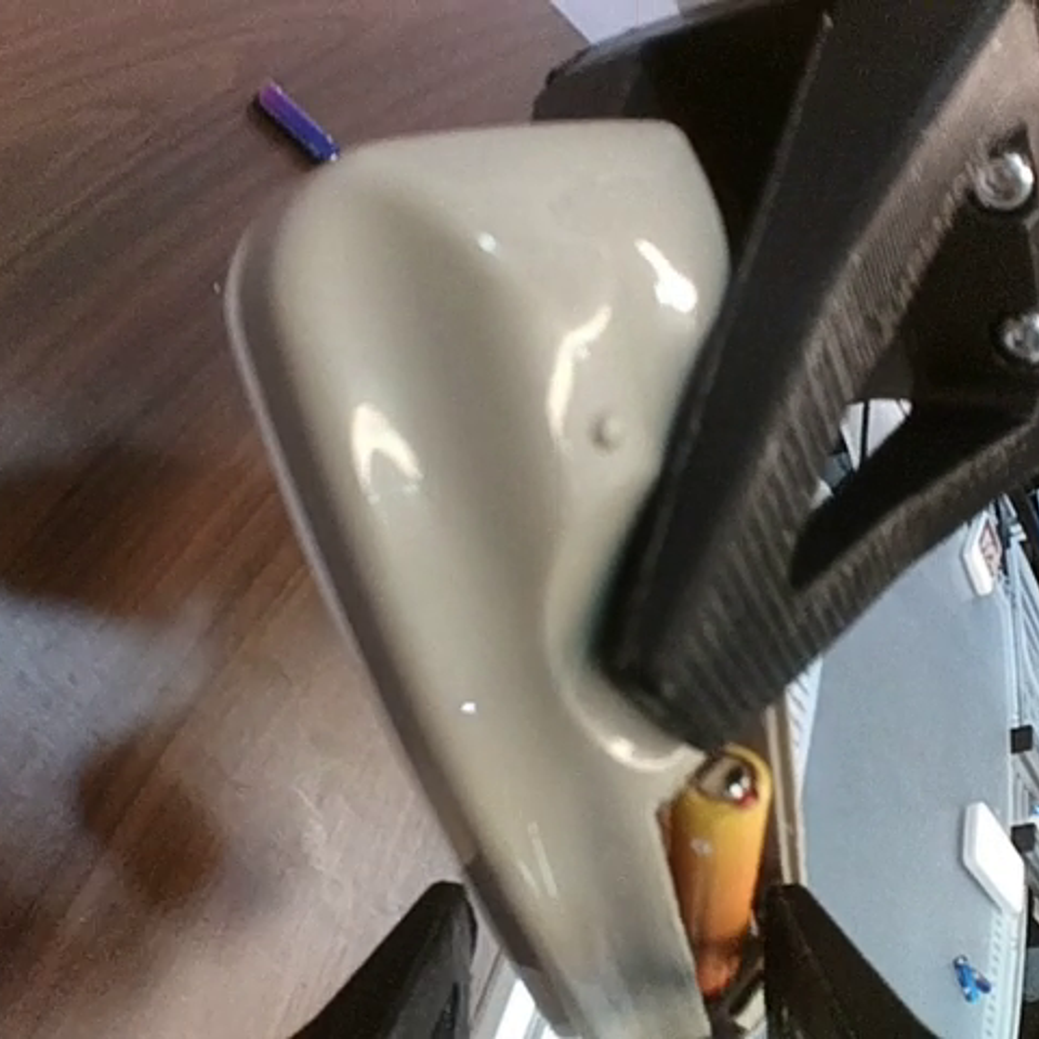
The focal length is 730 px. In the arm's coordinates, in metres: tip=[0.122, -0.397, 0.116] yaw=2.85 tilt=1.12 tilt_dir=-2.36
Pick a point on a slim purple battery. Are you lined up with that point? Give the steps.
Slim purple battery: pixel (284, 113)
Going straight down, the gripper lands at: (617, 919)
Error right in the image ≈ -0.079 m
Error up in the image ≈ 0.257 m
Image right, in the arm's axes = (cos(yaw), sin(yaw)) = (cos(2.85), sin(2.85)) = (-0.958, 0.287)
Image up, in the arm's axes = (-sin(yaw), cos(yaw)) = (-0.287, -0.958)
Move = error right × image right + error up × image up = -0.079 × (-0.958, 0.287) + 0.257 × (-0.287, -0.958) = (0.002, -0.269) m
Target = tip + move = (0.122, -0.397) + (0.002, -0.269) = (0.124, -0.666) m
Distance to move = √(0.002² + (-0.269)²) = 0.269 m
Lined up (within 0.02 m)? 0.269 ≥ 0.02, so no
